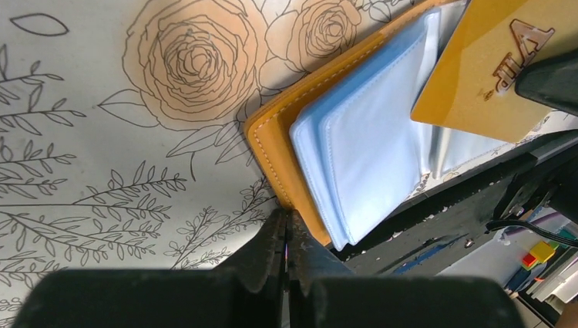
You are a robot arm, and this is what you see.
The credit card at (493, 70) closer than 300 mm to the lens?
yes
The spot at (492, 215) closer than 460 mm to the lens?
yes
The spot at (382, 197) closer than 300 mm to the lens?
yes
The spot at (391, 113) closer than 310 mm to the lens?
yes
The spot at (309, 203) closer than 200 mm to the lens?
yes
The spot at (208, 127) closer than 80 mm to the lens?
no
